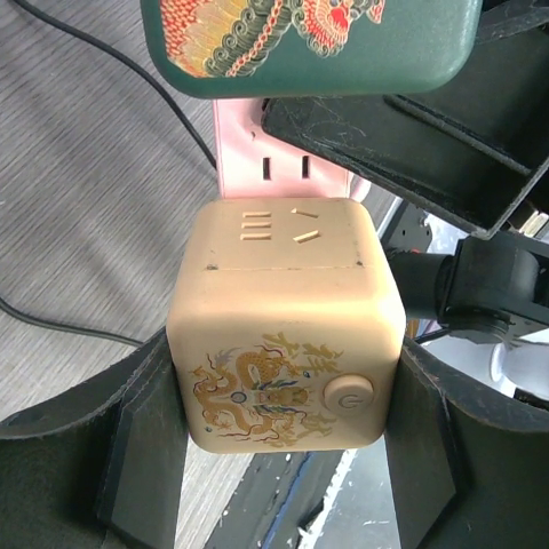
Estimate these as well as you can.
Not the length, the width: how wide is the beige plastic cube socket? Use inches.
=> about 2.2 inches
